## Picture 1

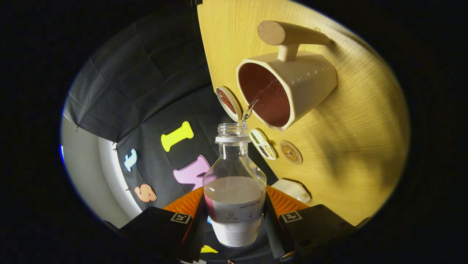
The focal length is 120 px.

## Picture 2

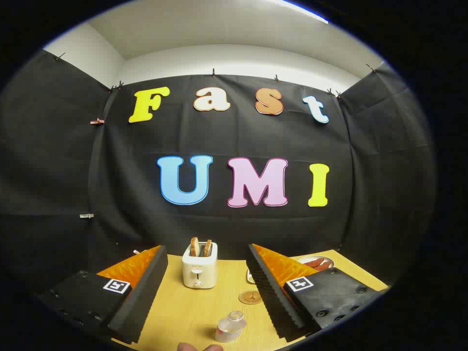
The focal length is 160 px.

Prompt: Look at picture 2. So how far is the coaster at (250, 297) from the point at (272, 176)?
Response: Straight-line distance, the coaster at (250, 297) to the point at (272, 176): 69.7 cm.

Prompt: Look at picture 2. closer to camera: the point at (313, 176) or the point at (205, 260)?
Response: Of the point at (313, 176) and the point at (205, 260), the lower depth value goes to the point at (205, 260).

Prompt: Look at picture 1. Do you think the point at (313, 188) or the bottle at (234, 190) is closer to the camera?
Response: Comparing how far the point at (313, 188) and the bottle at (234, 190) are from the camera, the nearer is the bottle at (234, 190).

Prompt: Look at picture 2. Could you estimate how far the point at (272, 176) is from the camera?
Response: The distance between the camera and the point at (272, 176) comes out to 89.0 cm.

